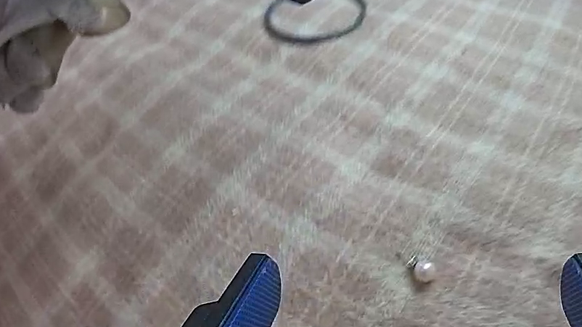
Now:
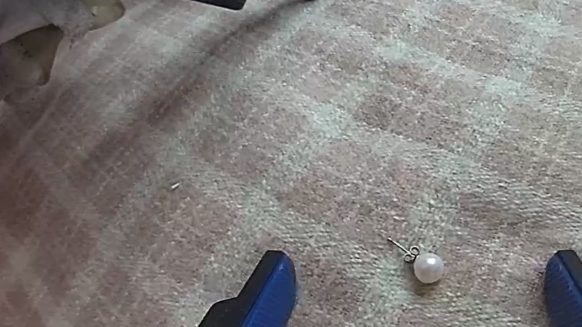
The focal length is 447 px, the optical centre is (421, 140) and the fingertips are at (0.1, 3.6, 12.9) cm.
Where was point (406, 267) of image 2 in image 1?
[409, 271]
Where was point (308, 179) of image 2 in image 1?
[339, 210]
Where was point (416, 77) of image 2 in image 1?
[416, 140]
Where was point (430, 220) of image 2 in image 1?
[426, 240]
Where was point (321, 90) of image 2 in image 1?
[346, 147]
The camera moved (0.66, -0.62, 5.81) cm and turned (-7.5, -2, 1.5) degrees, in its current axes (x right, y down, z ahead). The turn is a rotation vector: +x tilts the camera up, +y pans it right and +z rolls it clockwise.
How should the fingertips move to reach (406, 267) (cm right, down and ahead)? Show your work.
Match in image 1: (409, 271)
Lens distortion: small
Corrected for the turn = (409, 271) rotated by (7.5, 2, -1.5) degrees = (427, 210)
Parallax in y = 210 - 267 = -57 px
Pixels from centre = 210 - 140 = 70 px
Depth = (focal length * move down - pixels from centre * move ahead) / parallax = (447 * (-0.62) - 70 * 5.81) / (-57) = (-277.14 - 406.7) / (-57) = -683.84 / (-57) = 12.0 cm
Right of the camera = (x - centre x) * depth / focal length = (406 - 421) * 12.0 / 447 = -0.4 cm
Down from the camera = (y - centre y) * depth / focal length = (267 - 140) * 12.0 / 447 = 3.4 cm
From the fingertips = (right, down, depth) - fingertips = (-0.4, 3.4, 12.0) - (0.1, 3.6, 12.9) = (-0.5, -0.2, -0.9) cm
Would the fingertips close on that exact spot? yes
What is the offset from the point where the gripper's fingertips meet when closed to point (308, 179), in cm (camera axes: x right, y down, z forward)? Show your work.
Match in image 1: (339, 210)
Lens distortion: small
Corrected for the turn = (339, 210) rotated by (7.5, 2, -1.5) degrees = (357, 153)
Parallax in x = 357 - 308 = 49 px
Pixels from centre = 357 - 421 = -64 px
Depth = (focal length * move right - pixels from centre * move ahead) / parallax = (447 * 0.66 - (-64) * 5.81) / 49 = (295.02 - (-371.84)) / 49 = 666.86 / 49 = 13.6 cm
Right of the camera = (x - centre x) * depth / focal length = (308 - 421) * 13.6 / 447 = -3.4 cm
Down from the camera = (y - centre y) * depth / focal length = (179 - 140) * 13.6 / 447 = 1.2 cm
From the fingertips = (right, down, depth) - fingertips = (-3.4, 1.2, 13.6) - (0.1, 3.6, 12.9) = (-3.5, -2.4, 0.7) cm
Would the fingertips close on that exact spot? no
